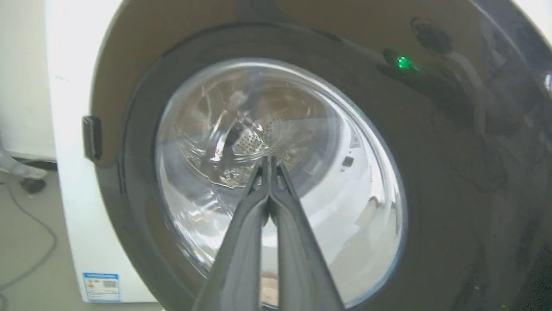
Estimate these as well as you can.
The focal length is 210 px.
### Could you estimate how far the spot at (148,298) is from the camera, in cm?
50.7 centimeters

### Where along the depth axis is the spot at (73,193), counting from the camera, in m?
0.344 meters

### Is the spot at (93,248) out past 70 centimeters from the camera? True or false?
False

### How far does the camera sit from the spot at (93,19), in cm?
24.5 centimeters

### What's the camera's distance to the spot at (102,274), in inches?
17.4 inches

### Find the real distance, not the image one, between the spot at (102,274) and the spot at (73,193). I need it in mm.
226 millimeters

